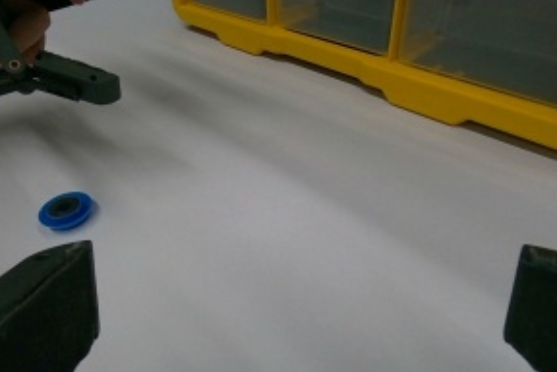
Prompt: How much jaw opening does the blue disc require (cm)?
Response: 2.8

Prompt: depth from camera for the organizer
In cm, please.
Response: 24.3

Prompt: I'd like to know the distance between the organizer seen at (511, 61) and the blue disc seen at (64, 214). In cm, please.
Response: 27.0

